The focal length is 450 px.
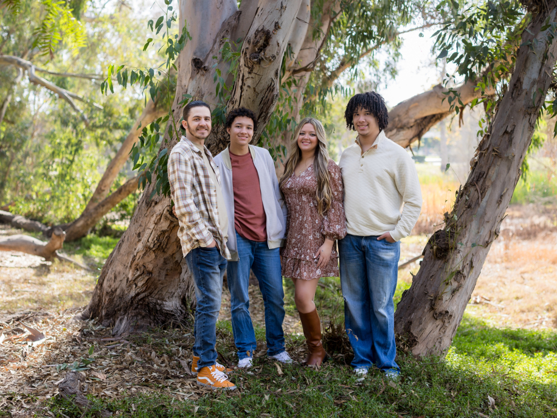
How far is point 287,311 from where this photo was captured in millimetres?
5712

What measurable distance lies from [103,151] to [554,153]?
35.3 ft

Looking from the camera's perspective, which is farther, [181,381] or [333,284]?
[333,284]

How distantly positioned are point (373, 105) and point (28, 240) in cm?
639

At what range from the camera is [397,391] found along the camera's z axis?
287 centimetres

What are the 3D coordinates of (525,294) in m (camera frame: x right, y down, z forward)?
(3.89, 1.35, 7.14)

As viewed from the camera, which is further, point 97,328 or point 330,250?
point 97,328

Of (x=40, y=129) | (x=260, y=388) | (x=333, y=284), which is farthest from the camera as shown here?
(x=40, y=129)

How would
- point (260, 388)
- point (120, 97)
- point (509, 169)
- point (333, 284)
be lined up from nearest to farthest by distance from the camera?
point (260, 388)
point (509, 169)
point (333, 284)
point (120, 97)

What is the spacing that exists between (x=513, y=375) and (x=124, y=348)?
10.2ft

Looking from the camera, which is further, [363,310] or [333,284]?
[333,284]

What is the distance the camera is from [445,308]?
11.6 feet

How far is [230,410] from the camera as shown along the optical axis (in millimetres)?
2622

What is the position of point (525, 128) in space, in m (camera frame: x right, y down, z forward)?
(1.90, -0.62, 3.49)

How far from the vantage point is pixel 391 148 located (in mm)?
3046

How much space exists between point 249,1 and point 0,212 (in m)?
12.0

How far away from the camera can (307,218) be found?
3.12m

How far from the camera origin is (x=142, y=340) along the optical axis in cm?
370

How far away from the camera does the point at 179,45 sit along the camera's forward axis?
3530 mm

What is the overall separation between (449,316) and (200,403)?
79.2 inches

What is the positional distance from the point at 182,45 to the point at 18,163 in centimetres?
1311

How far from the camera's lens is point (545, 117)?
26.1 feet

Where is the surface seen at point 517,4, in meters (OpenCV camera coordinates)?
(1.90, -1.63, 3.60)
